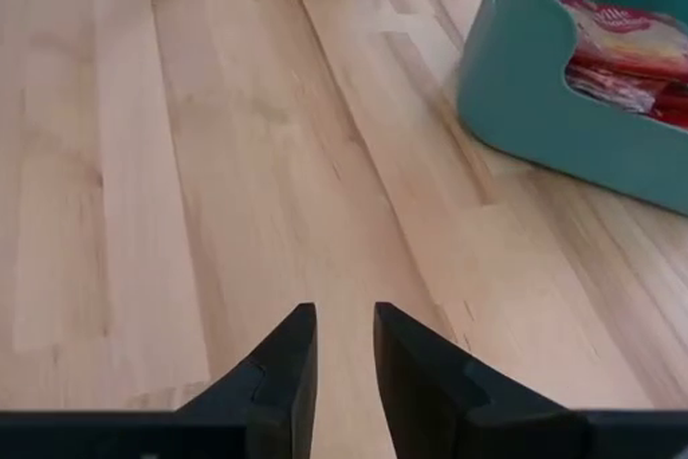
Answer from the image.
Operator: By how much, and which way, is the red popcorn bag near x=637, y=42 off to the side of the gripper?
A. 22 cm left B. 22 cm right
Robot: B.
Operator: would 10 cm of forward travel leave the gripper short of the red popcorn bag near x=637, y=42
A. No B. Yes
Robot: B.
